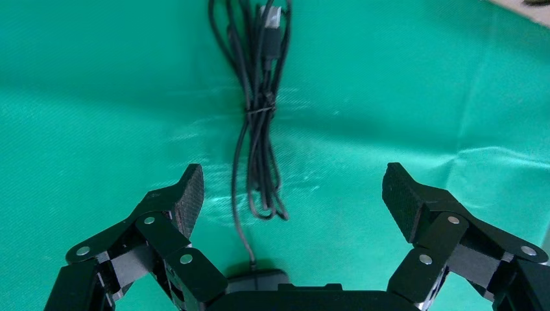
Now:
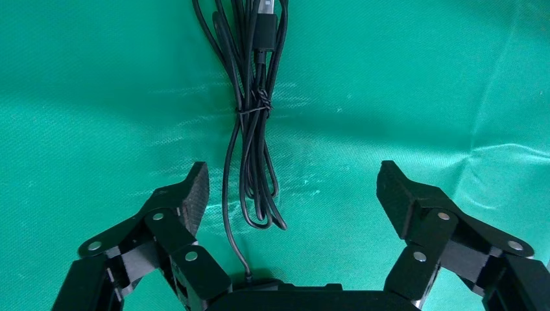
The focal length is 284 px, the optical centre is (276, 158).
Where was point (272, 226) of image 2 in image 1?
[276, 218]
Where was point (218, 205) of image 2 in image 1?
[227, 197]
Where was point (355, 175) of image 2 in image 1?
[351, 172]
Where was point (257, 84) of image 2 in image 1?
[264, 88]
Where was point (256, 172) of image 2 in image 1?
[262, 167]
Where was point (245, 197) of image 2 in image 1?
[251, 191]
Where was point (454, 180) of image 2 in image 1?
[443, 179]
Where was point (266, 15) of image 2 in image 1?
[272, 28]
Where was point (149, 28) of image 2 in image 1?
[171, 38]
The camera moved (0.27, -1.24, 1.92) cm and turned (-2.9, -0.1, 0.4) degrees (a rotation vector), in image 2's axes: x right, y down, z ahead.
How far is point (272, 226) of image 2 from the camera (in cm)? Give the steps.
Match in image 1: (276, 218)
Lens distortion: small
Without the rotation = (276, 218) rotated by (2.9, 0.1, -0.4) degrees = (277, 203)
Shift in y = 203 − 226 = -23 px
Pixels from centre = 203 − 158 = 45 px
Depth = (focal length × move down − pixels from centre × move ahead) / shift = (284 × (-1.24) − 45 × 1.92) / (-23) = (-352.16 − 86.4) / (-23) = -438.56 / (-23) = 19.1 cm
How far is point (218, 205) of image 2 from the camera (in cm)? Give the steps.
Match in image 1: (227, 197)
Lens distortion: small
Without the rotation = (227, 197) rotated by (2.9, 0.1, -0.4) degrees = (228, 183)
Shift in y = 183 − 205 = -22 px
Pixels from centre = 183 − 158 = 25 px
Depth = (focal length × move down − pixels from centre × move ahead) / shift = (284 × (-1.24) − 25 × 1.92) / (-22) = (-352.16 − 48) / (-22) = -400.16 / (-22) = 18.2 cm
